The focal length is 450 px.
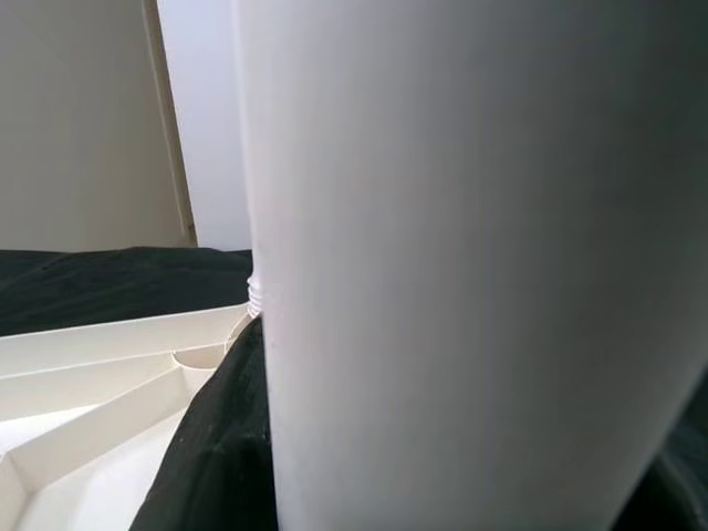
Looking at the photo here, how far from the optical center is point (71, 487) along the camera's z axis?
0.785 feet

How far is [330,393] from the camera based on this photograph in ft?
0.218

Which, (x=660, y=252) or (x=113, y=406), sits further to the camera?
(x=113, y=406)

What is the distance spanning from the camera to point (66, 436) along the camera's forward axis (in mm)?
251

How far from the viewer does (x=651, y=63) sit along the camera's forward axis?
0.048 meters

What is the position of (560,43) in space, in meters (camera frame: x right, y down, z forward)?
(0.022, -0.023, 0.047)

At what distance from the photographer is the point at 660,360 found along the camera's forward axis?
63 mm

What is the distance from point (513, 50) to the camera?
0.156ft

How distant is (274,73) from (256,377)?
45 mm

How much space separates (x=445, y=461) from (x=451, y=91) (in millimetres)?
51

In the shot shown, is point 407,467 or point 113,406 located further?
point 113,406

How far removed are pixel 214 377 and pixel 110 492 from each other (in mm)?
222

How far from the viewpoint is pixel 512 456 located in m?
0.065

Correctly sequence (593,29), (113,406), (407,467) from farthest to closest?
(113,406) > (407,467) > (593,29)

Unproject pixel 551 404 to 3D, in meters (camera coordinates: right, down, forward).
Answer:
(0.027, 0.020, 0.061)

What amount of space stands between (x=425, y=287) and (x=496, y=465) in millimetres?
30

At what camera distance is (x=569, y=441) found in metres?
0.064

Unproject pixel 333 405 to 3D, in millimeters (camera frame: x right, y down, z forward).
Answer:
(-3, 22, 67)

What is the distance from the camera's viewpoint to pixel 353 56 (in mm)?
51

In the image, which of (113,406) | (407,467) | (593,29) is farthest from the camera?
(113,406)

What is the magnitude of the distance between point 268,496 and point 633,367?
0.180 ft
